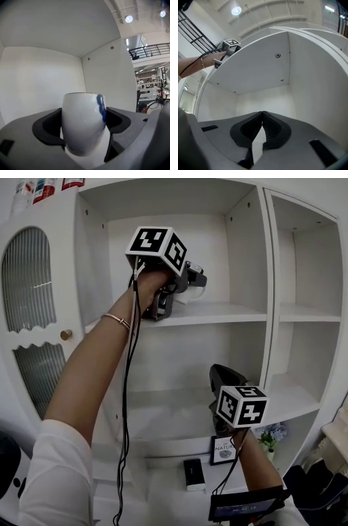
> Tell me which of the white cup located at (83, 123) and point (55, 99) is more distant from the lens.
point (55, 99)
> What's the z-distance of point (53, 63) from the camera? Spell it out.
seventeen centimetres
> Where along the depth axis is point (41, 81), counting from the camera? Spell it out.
fourteen centimetres
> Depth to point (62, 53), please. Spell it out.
twenty centimetres
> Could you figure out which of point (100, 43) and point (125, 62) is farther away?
point (100, 43)
